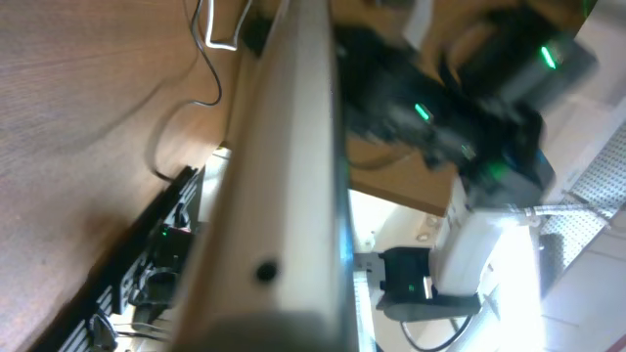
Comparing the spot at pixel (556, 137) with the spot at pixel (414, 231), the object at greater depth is the spot at pixel (414, 231).
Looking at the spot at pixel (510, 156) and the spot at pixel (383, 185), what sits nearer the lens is the spot at pixel (510, 156).
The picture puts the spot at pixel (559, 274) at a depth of 208.6 cm.
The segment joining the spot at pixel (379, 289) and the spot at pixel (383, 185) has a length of 52.0 cm.
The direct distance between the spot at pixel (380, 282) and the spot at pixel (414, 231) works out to 313.7 cm.
